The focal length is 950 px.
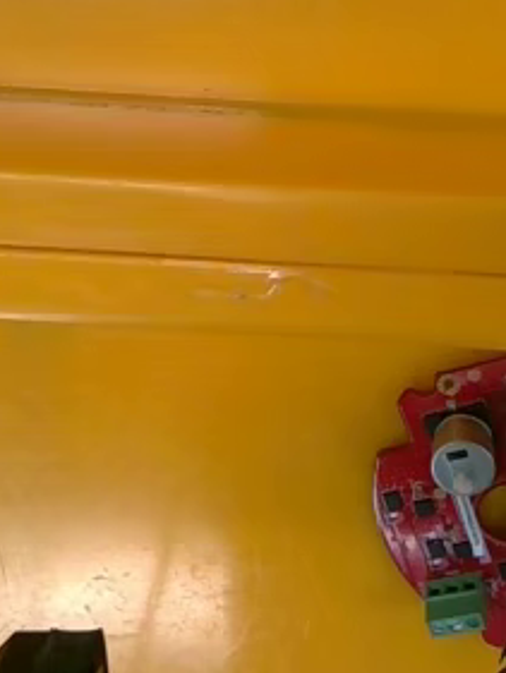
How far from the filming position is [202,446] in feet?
0.88

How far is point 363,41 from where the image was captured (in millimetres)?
222

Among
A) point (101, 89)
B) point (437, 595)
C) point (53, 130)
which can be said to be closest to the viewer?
point (53, 130)

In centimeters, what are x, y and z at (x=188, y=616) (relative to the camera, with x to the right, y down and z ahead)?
(-1.9, 8.1, 29.1)

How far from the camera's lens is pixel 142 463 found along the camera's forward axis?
27.2 centimetres

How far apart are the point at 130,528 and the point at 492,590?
10.4cm

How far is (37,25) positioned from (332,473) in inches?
5.63

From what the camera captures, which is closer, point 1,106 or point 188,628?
point 1,106

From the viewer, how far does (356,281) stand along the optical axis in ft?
0.59

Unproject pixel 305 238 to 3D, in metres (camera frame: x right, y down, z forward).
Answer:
(0.010, -0.019, 0.178)

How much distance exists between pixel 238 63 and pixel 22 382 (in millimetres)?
106

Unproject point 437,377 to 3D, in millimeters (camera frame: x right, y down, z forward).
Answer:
(49, 11, 253)

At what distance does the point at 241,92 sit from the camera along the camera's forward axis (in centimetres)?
22.9

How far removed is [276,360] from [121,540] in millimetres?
72

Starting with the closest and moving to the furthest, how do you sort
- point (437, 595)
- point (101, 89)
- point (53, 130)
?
point (53, 130) < point (101, 89) < point (437, 595)

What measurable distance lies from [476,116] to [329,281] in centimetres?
7.5

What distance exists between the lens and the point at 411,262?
0.583ft

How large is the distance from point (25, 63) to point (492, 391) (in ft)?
0.48

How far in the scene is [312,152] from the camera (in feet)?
0.65

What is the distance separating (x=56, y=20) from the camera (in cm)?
22.6

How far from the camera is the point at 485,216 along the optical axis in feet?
0.57

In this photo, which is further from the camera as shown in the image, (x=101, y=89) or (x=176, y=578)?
(x=176, y=578)

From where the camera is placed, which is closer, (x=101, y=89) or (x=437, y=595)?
(x=101, y=89)
